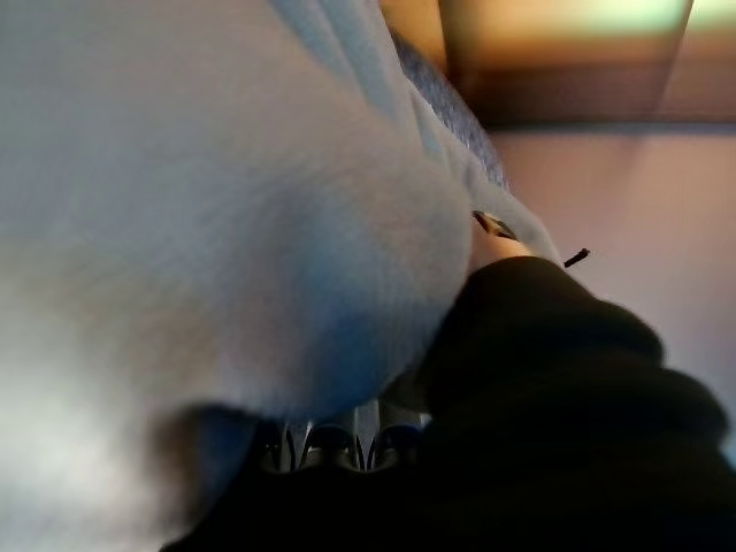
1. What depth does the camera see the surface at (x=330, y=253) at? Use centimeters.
6.4 centimeters.
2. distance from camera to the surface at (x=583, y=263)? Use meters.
0.654 meters.
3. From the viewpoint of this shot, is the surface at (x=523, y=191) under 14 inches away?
No.
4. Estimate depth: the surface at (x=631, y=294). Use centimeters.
59.8 centimeters.
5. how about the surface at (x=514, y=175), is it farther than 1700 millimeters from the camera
No.
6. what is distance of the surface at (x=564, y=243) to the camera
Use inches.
27.0 inches.
